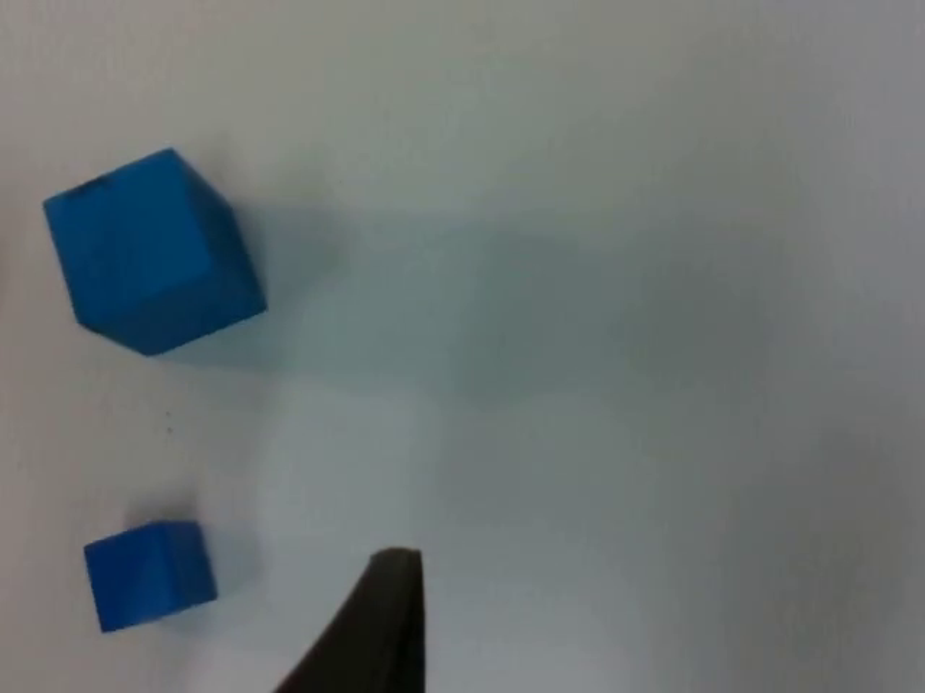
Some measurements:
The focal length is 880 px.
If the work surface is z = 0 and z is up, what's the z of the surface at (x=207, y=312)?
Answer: Roughly 0.021 meters
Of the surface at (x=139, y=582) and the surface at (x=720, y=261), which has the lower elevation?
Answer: The surface at (x=720, y=261)
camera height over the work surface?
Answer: Roughly 0.303 meters
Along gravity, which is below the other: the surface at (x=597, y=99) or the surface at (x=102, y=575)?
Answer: The surface at (x=597, y=99)
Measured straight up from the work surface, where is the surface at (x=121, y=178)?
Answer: Roughly 0.050 meters
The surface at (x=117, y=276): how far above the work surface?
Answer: Roughly 0.050 meters
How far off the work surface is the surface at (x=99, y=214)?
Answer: Roughly 0.051 meters
